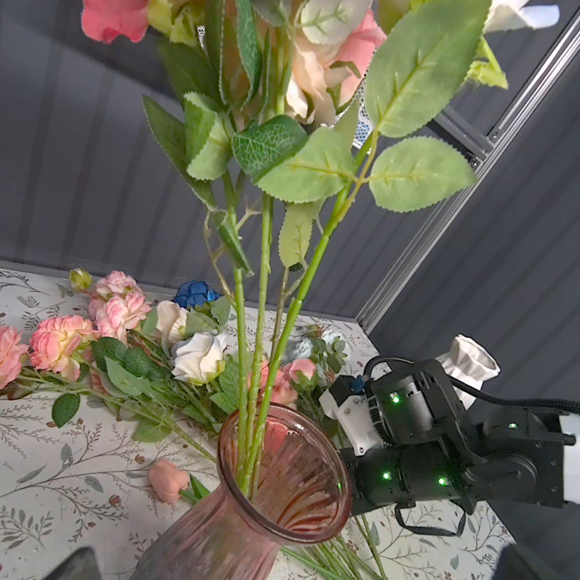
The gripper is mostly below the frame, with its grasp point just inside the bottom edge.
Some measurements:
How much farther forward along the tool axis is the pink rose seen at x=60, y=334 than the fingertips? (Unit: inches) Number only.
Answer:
13.2
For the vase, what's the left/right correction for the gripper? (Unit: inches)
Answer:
left by 2.6
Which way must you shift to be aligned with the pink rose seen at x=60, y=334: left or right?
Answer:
left
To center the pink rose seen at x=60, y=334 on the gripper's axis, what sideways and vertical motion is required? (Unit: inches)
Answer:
left by 10.0, down by 4.1
